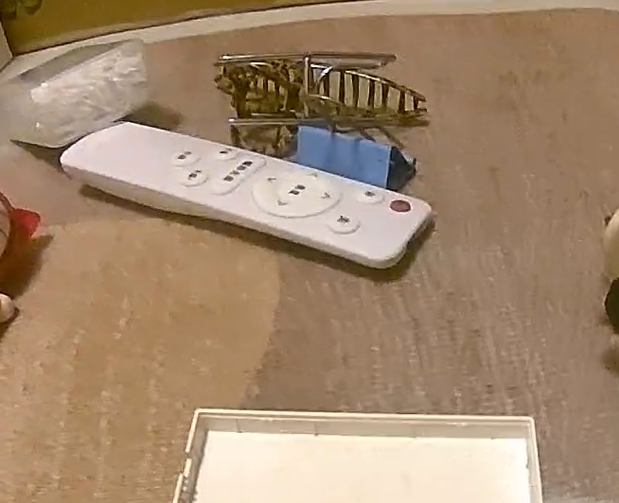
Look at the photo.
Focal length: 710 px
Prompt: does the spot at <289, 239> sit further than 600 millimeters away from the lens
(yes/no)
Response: No.

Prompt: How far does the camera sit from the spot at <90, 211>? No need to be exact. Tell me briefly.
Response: Looks like 272 millimeters.

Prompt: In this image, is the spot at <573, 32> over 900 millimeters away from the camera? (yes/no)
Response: No.

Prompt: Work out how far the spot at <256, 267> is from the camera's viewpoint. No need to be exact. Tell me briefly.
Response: Somewhere near 234 millimeters.

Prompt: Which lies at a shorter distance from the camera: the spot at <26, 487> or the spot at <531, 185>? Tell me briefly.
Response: Should be the spot at <26, 487>.

